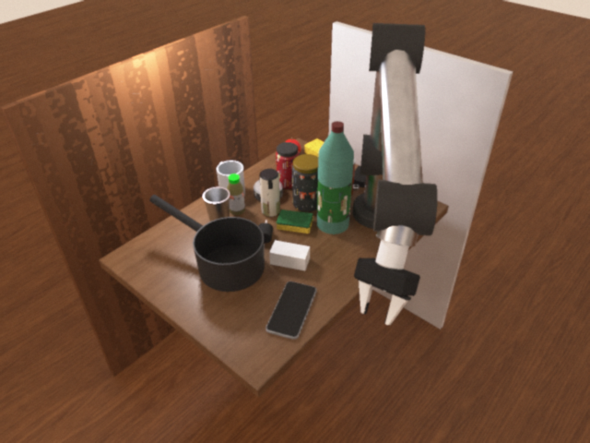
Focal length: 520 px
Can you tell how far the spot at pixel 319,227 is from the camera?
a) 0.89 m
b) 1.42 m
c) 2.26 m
b
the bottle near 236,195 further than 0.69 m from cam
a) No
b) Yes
b
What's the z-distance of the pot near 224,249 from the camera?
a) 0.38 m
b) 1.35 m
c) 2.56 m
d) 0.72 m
b
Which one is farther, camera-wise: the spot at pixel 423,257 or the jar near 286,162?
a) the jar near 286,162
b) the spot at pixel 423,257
b
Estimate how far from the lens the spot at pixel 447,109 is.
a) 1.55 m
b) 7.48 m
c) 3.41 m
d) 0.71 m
a
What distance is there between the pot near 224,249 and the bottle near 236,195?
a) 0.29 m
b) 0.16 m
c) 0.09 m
b
